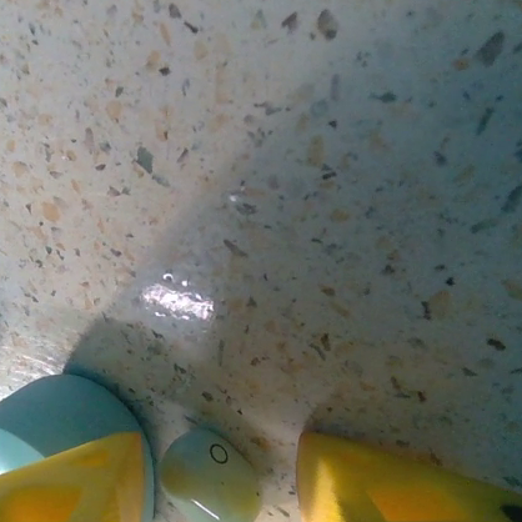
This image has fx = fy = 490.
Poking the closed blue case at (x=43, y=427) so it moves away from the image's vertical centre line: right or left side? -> right
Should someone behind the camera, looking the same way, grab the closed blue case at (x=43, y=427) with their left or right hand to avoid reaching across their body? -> left
